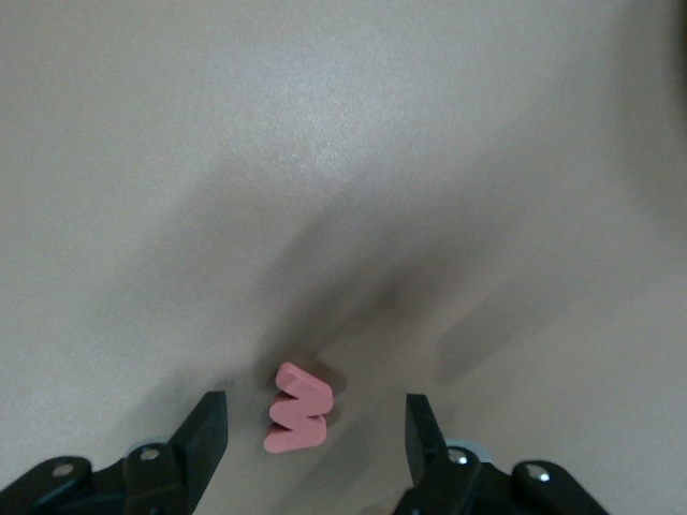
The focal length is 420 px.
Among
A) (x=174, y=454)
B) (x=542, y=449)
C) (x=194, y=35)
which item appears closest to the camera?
(x=174, y=454)

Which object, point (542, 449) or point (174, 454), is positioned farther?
point (542, 449)

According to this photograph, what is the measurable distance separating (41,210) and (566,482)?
0.633ft

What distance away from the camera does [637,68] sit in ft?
0.519

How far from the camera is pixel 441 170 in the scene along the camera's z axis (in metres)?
0.161

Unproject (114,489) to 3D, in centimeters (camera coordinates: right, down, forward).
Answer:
(-5.9, 5.9, 10.4)

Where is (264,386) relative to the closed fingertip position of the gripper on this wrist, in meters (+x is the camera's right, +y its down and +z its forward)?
(-0.023, -0.007, 0.007)

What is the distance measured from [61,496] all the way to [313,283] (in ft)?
0.324

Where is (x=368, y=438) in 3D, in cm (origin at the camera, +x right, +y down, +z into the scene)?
(1.0, 7.6, 17.6)

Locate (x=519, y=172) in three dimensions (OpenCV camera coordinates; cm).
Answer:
(6.8, -3.4, 16.2)

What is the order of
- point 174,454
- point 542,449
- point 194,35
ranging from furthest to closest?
point 542,449, point 194,35, point 174,454

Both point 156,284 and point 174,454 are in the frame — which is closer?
point 174,454

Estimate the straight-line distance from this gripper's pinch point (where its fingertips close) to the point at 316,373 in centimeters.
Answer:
1.5

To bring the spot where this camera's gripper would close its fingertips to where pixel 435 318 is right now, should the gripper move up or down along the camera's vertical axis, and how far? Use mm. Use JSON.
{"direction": "up", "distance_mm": 36}

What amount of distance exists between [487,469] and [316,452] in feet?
0.280

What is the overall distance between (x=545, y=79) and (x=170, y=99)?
142mm

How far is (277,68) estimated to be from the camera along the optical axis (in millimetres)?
153

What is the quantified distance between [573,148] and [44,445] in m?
0.246

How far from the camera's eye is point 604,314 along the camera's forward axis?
0.565 ft

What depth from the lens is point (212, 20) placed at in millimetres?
150

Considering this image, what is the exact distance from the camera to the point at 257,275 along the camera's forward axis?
16.4 cm

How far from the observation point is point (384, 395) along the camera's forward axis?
0.570 feet

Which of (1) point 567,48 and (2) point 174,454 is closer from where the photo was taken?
(2) point 174,454

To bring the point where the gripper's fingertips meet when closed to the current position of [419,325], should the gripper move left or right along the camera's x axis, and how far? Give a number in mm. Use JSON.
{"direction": "right", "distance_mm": 41}

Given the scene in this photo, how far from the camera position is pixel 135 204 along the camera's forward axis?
0.158m

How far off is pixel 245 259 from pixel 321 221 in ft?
0.109

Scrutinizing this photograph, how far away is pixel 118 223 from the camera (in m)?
0.159
